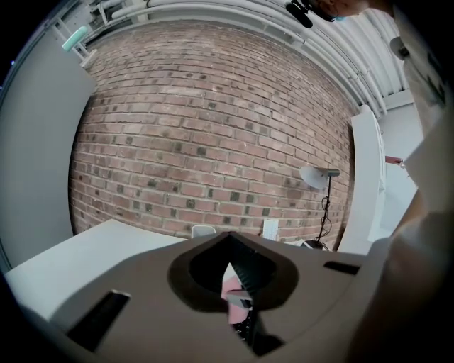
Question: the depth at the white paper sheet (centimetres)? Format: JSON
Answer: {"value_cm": 51.3}

